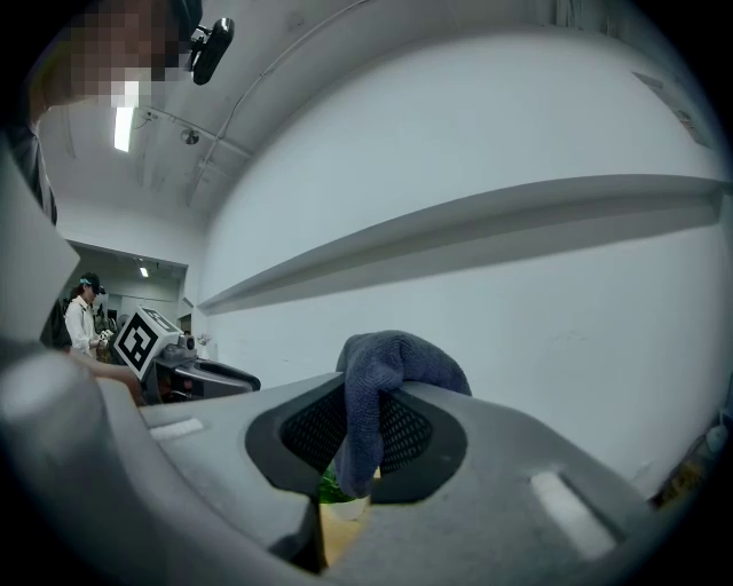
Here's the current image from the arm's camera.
What is the depth value of the cloth at <384, 378> in meters? Leave out the unit.
0.075
Which of these two is further from the camera: the spot at <409, 223>, the spot at <341, 268>?
spot at <341, 268>
Could you check which is nearer to the camera, the spot at <450, 295> or the spot at <245, 401>?
spot at <245, 401>
How far is the cloth at <384, 378> from the spot at <409, 223> in meters? Leave out the unit.
0.526
Tell me: the spot at <401, 247> or the spot at <499, 167>, which is nearer the camera?
spot at <499, 167>
